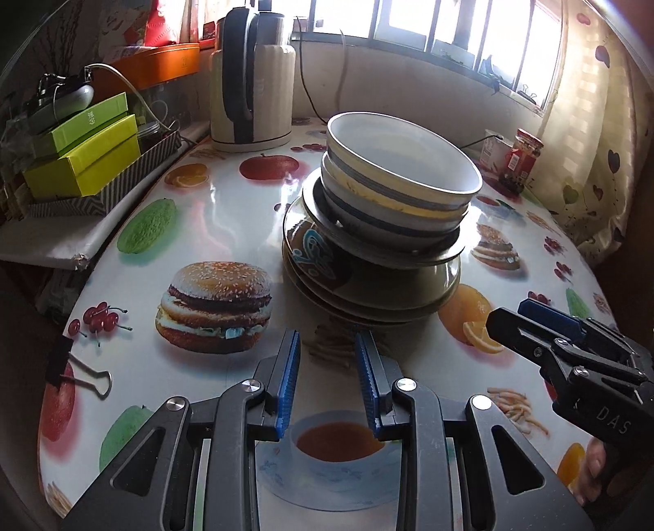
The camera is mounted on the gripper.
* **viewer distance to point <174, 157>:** 37.5 cm
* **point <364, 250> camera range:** 14.2 cm
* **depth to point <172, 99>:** 36.6 cm
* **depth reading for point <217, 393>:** 13.7 cm
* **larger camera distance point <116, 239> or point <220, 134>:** Point <220, 134>
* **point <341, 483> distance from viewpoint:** 10.8 cm
